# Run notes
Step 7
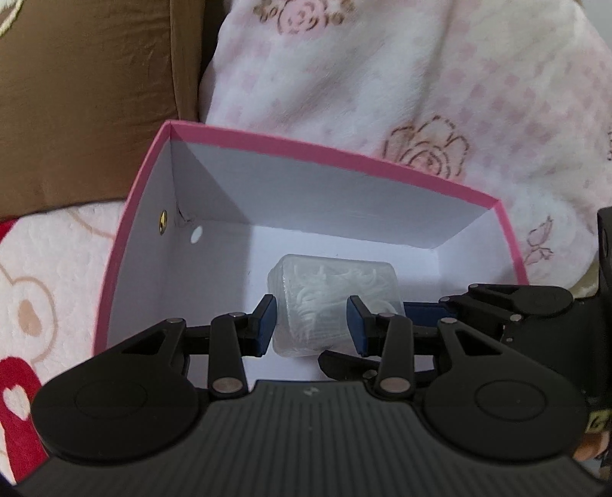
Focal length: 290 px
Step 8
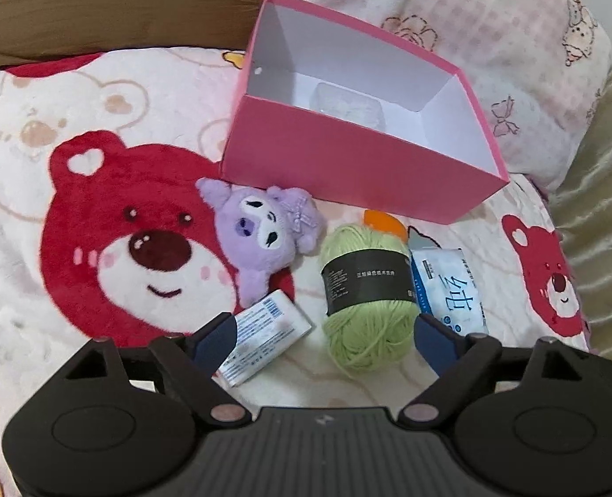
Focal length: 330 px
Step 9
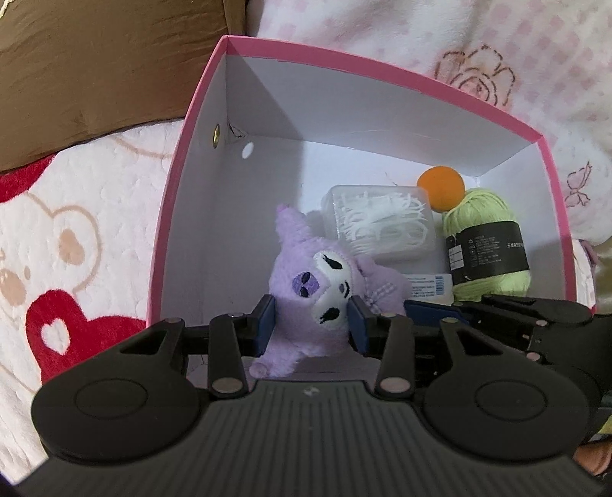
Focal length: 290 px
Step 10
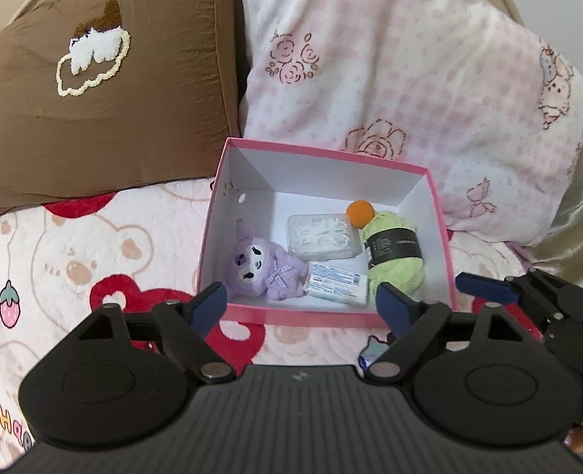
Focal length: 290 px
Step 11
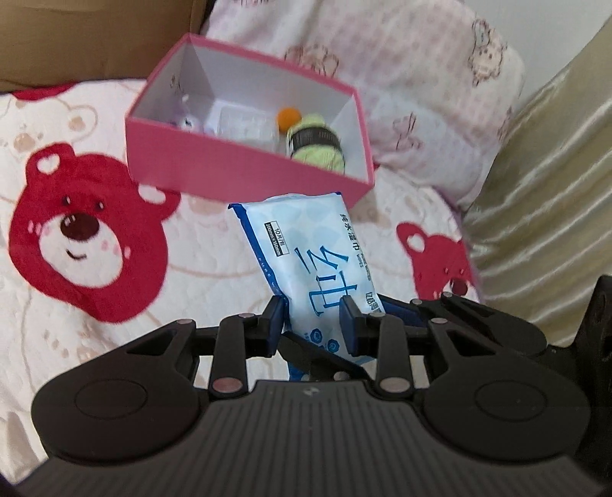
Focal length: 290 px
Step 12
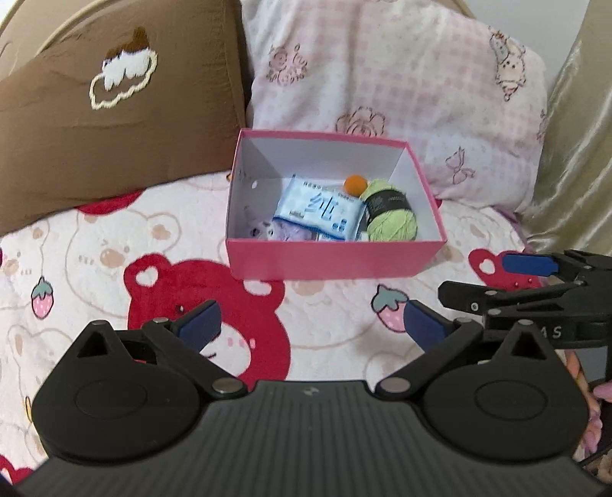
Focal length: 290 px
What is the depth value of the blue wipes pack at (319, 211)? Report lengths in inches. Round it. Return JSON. {"estimate_in": 16}
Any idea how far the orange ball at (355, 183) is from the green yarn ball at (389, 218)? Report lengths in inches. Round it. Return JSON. {"estimate_in": 4}
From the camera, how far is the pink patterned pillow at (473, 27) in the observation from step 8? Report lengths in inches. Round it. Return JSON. {"estimate_in": 14}
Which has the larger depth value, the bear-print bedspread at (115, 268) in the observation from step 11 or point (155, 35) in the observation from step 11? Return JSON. {"estimate": "point (155, 35) in the observation from step 11"}
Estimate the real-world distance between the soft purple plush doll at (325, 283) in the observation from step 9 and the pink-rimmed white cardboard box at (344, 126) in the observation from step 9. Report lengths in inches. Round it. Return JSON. {"estimate_in": 5}
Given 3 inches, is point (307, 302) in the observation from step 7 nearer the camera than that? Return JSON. {"estimate": false}
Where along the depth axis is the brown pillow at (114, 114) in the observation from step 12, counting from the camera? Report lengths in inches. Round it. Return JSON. {"estimate_in": 14}
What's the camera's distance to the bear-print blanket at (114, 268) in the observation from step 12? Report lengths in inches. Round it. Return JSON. {"estimate_in": 14}
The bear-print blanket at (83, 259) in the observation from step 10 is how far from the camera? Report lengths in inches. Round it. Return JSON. {"estimate_in": 13}
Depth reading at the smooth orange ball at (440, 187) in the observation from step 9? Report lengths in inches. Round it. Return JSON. {"estimate_in": 9}
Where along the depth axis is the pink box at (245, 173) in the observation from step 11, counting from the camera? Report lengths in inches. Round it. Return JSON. {"estimate_in": 12}
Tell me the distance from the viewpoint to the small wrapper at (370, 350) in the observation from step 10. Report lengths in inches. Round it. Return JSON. {"estimate_in": 14}
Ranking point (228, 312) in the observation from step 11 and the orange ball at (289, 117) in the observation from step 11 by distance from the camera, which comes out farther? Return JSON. {"estimate": "orange ball at (289, 117) in the observation from step 11"}
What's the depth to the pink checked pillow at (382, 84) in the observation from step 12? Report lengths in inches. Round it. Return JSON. {"estimate_in": 16}
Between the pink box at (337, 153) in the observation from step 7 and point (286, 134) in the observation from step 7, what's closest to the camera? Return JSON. {"estimate": "pink box at (337, 153) in the observation from step 7"}
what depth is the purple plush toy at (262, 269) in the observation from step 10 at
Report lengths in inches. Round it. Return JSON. {"estimate_in": 14}
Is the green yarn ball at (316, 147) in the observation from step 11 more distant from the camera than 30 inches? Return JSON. {"estimate": false}
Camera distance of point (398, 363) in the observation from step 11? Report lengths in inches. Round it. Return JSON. {"estimate_in": 3}
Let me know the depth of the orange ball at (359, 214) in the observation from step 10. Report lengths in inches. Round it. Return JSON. {"estimate_in": 15}
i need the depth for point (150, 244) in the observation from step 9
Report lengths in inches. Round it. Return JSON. {"estimate_in": 8}
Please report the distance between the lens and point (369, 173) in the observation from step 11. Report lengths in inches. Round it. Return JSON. {"estimate_in": 13}
